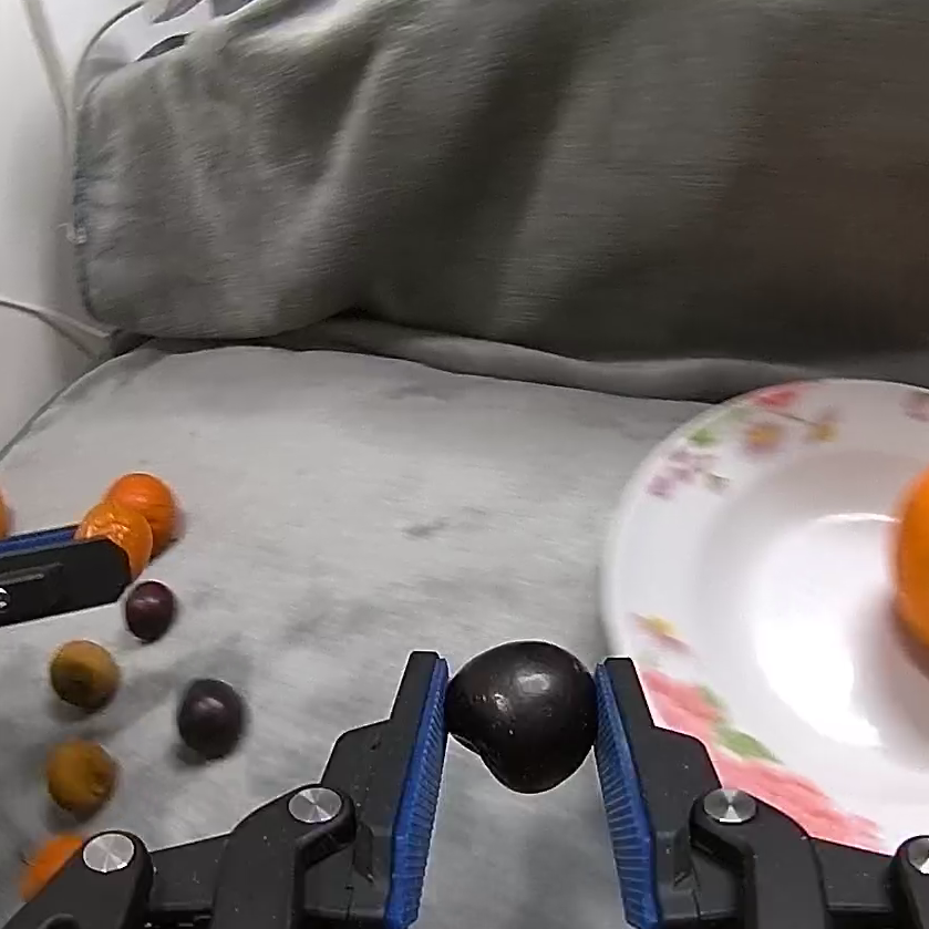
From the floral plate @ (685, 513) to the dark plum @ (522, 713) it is 5 inches.
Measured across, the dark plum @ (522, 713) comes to 1 inch.
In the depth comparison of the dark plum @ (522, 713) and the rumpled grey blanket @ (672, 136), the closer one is the dark plum.
